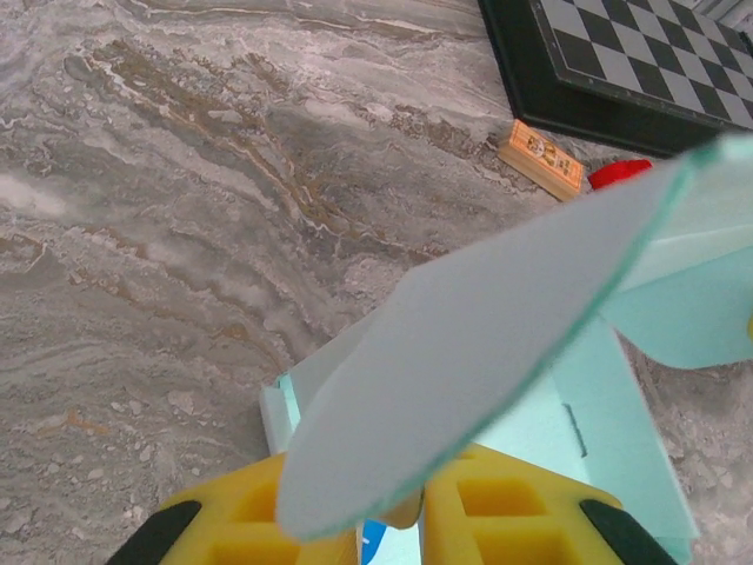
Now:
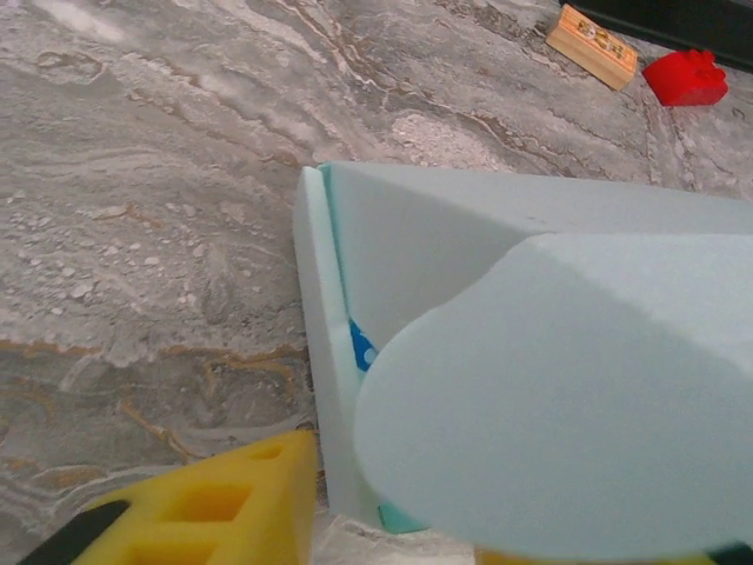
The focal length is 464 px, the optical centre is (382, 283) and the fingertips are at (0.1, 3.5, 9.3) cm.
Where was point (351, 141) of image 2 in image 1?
[303, 300]
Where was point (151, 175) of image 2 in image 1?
[94, 372]
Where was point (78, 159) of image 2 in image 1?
[15, 364]
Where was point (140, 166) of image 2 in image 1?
[83, 363]
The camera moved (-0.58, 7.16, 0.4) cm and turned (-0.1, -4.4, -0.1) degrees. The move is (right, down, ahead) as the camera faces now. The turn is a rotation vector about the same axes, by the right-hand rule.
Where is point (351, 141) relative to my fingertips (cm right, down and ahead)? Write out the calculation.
Match in image 1: (303, 300)
Lens distortion: small
Without the rotation = (303, 300) rotated by (0.1, 4.4, 0.1) degrees = (339, 299)
Disparity in y = 299 − 141 = 158 px
Pixels from centre = 299 − 283 = 16 px
Depth = (focal length × move down − pixels from centre × move ahead) / disparity = (464 × 7.16 − 16 × 0.4) / 158 = (3322.24 − 6.4) / 158 = 3315.84 / 158 = 21.0 cm
Right of the camera = (x − centre x) × depth / focal length = (351 − 382) × 21.0 / 464 = -1.4 cm
Down from the camera = (y − centre y) × depth / focal length = (141 − 283) × 21.0 / 464 = -6.4 cm
From the fingertips = (right, down, depth) − fingertips = (-1.4, -6.4, 21.0) − (0.1, 3.5, 9.3) = (-1.5, -9.9, 11.7) cm
Would the fingertips close on that exact spot? no
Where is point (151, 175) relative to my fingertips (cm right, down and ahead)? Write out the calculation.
Match in image 1: (94, 372)
Lens distortion: small
Without the rotation = (94, 372) rotated by (0.1, 4.4, 0.1) degrees = (141, 367)
Disparity in y = 367 − 175 = 192 px
Pixels from centre = 367 − 283 = 84 px
Depth = (focal length × move down − pixels from centre × move ahead) / disparity = (464 × 7.16 − 84 × 0.4) / 192 = (3322.24 − 33.6) / 192 = 3288.64 / 192 = 17.1 cm
Right of the camera = (x − centre x) × depth / focal length = (151 − 382) × 17.1 / 464 = -8.5 cm
Down from the camera = (y − centre y) × depth / focal length = (175 − 283) × 17.1 / 464 = -4.0 cm
From the fingertips = (right, down, depth) − fingertips = (-8.5, -4.0, 17.1) − (0.1, 3.5, 9.3) = (-8.6, -7.5, 7.8) cm
Would the fingertips close on that exact spot? no
